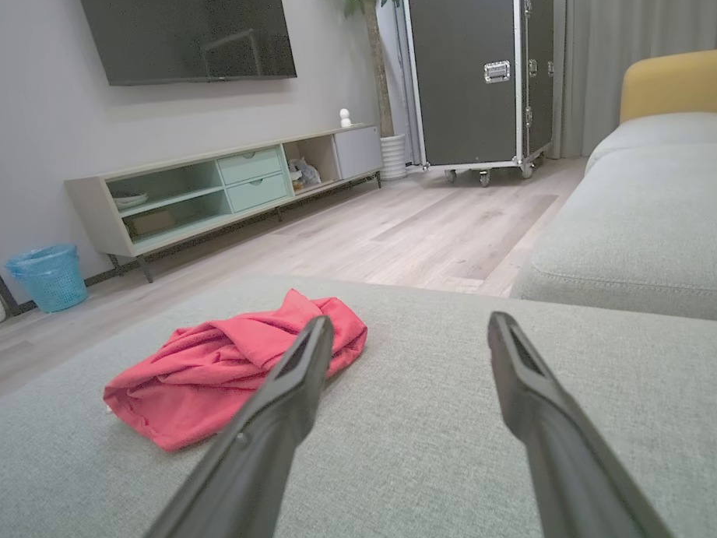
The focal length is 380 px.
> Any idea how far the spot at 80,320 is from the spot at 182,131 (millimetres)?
about 1149 mm
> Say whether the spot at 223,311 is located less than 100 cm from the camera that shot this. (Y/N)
Y
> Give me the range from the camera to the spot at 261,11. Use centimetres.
about 246.5 cm
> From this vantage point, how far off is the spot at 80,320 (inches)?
about 64.4 in
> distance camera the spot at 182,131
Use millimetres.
about 2256 mm
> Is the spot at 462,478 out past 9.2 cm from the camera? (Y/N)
Y
